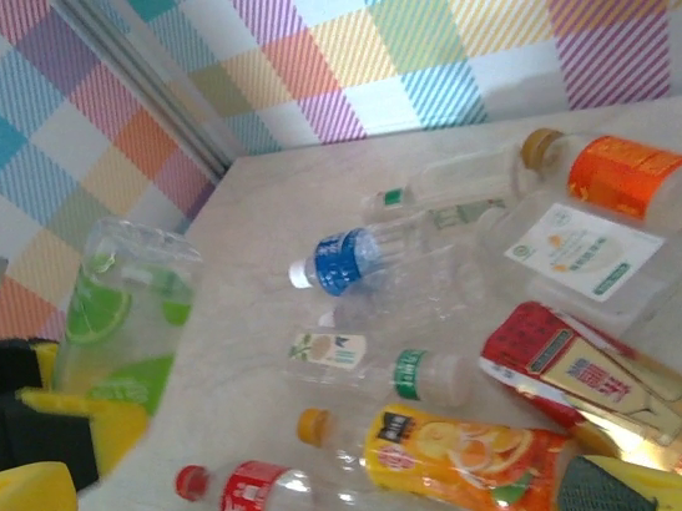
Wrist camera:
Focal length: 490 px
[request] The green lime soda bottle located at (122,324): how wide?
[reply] About 5.5 cm
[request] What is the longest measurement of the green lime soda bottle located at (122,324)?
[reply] About 8.0 cm
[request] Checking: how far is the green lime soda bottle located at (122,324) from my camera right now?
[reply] About 24.5 cm
